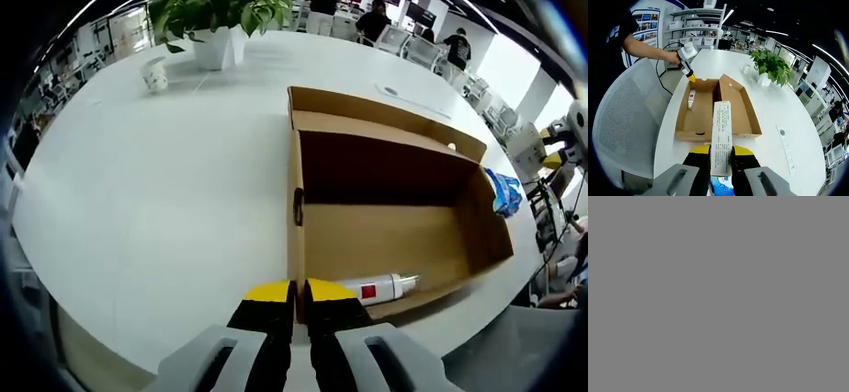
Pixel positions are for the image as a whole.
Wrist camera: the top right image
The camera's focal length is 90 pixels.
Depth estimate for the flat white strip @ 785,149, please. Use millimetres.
Roughly 304 mm.
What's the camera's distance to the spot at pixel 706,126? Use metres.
0.338 m or so.
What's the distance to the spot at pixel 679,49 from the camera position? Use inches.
11.3 in, roughly.
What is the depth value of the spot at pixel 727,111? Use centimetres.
The camera is 13.8 cm from the spot at pixel 727,111.
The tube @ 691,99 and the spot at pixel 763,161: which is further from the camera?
My answer is the tube @ 691,99.
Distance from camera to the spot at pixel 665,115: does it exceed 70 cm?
no
